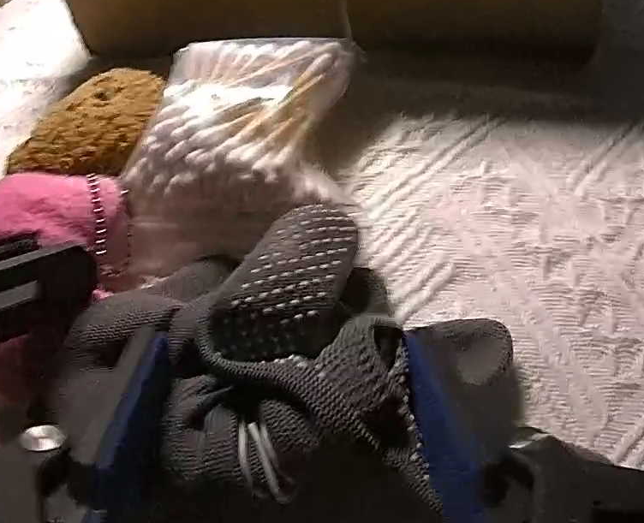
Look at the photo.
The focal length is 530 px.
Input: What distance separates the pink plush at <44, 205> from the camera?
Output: 142 mm
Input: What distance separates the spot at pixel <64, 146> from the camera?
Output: 162 mm
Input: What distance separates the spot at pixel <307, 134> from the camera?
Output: 166 mm
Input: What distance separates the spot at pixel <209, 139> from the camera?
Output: 152 mm
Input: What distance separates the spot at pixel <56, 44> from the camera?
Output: 272 mm
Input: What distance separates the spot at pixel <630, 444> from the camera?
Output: 109 mm
